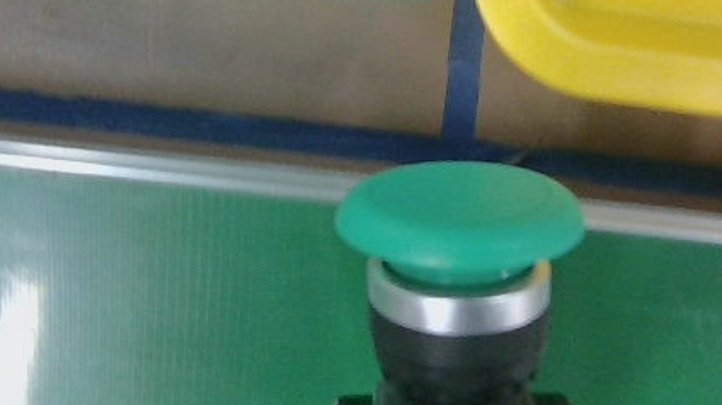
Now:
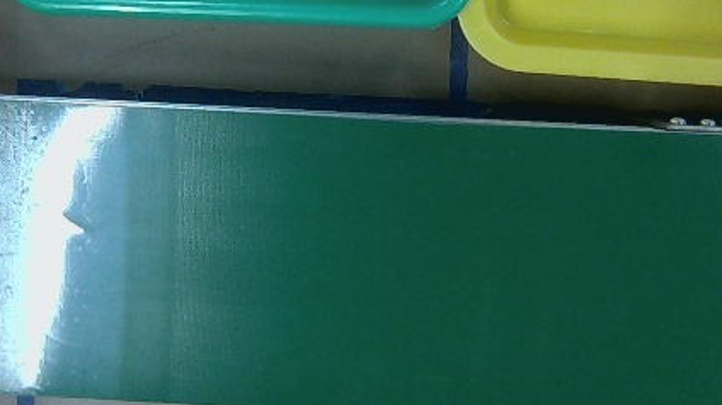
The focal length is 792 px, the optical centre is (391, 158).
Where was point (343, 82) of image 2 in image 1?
[245, 89]
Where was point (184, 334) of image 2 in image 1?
out of view
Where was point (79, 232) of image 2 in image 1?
out of view
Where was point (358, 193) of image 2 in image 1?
[234, 348]
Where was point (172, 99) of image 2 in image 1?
out of view
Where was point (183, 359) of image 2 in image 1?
out of view
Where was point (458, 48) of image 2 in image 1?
[466, 38]
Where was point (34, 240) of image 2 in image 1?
out of view
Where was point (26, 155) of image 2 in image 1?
out of view
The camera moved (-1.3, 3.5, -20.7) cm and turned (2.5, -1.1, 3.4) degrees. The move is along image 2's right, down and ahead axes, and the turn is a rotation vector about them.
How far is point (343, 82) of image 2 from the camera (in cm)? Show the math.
Same point in image 1: (245, 89)
Lens distortion: small
Without the rotation = (245, 89) rotated by (-2.5, 1.1, -3.4) degrees = (258, 132)
Shift in x = 258 - 343 = -85 px
Pixels from centre = 258 - 391 = -133 px
Depth = (focal length * move right - pixels from centre * move ahead) / shift = (792 * (-1.3) - (-133) * (-20.7)) / (-85) = (-1029.6 - 2753.1) / (-85) = -3782.7 / (-85) = 44.5 cm
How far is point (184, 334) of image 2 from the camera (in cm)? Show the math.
Same point in image 1: out of view, so can't triangulate
Depth by eye: about 39.1 cm
